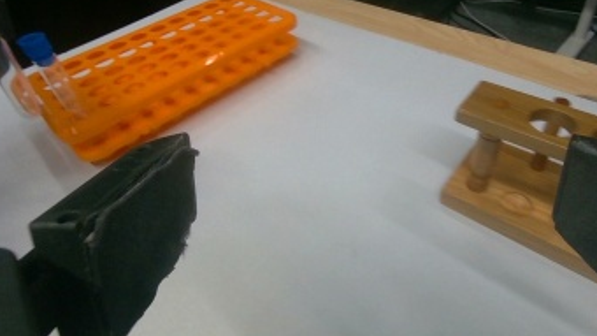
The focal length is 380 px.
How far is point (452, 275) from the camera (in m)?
0.229
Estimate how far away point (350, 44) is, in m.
0.445
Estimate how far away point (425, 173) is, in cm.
29.0
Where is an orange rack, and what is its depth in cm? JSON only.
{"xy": [148, 76], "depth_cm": 33.7}
